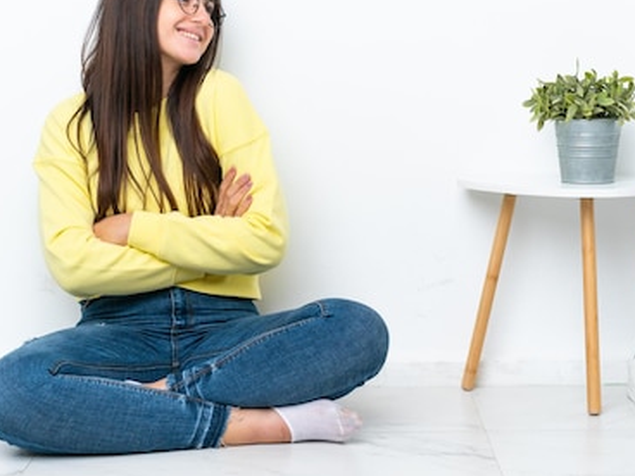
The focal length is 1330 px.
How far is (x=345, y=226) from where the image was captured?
2116 mm

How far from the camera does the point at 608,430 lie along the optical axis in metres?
1.84

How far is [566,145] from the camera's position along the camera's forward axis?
193cm

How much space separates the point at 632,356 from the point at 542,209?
0.27 m

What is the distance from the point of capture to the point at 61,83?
2.08m

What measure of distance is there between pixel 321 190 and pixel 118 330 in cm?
42

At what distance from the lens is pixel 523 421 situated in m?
1.90

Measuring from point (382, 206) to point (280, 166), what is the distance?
0.57 ft

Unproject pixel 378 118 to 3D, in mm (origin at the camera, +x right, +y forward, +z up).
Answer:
(97, 2094, 190)

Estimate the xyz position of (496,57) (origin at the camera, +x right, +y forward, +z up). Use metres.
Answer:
(0.28, 2.08, 0.29)

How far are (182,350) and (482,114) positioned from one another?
606 mm

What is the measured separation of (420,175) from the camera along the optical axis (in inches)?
82.9

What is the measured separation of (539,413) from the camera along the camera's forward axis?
6.39 ft

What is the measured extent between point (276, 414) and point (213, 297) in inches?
9.1

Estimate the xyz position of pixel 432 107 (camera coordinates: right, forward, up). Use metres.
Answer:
(0.18, 2.09, 0.21)

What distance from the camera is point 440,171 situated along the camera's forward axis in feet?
6.90

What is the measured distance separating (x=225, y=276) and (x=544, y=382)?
22.0 inches

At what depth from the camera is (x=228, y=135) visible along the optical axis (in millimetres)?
1940
